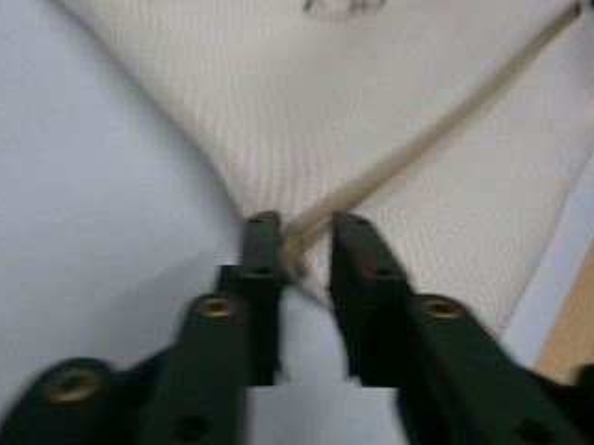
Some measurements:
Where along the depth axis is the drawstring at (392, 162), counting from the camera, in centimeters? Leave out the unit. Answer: 18.5
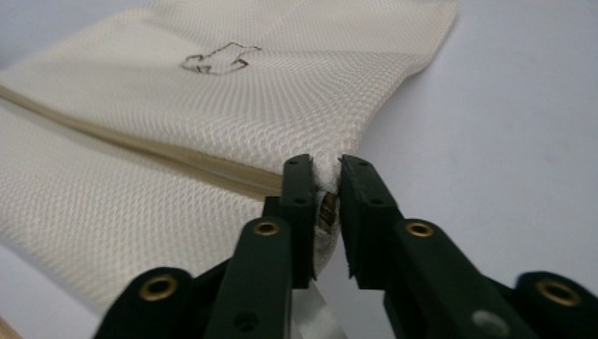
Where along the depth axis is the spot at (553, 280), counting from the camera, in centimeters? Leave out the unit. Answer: 5.6
